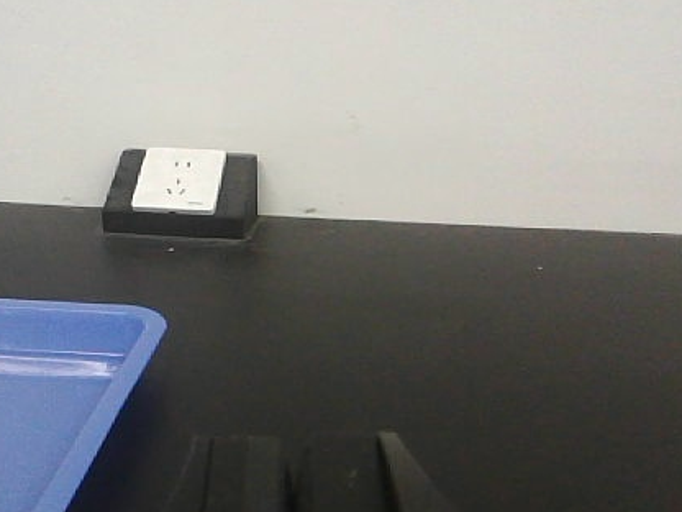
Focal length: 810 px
Operator: What's the depth to point (341, 197)?
[A] 0.61 m [B] 0.42 m [C] 0.88 m
Robot: C
Operator: So how far away from us is point (286, 160) in this picture?
[A] 0.10 m [B] 0.87 m [C] 0.20 m [D] 0.42 m
Robot: B
Operator: Depth of point (10, 222) from the viewer?
[A] 0.84 m [B] 0.53 m
Robot: A
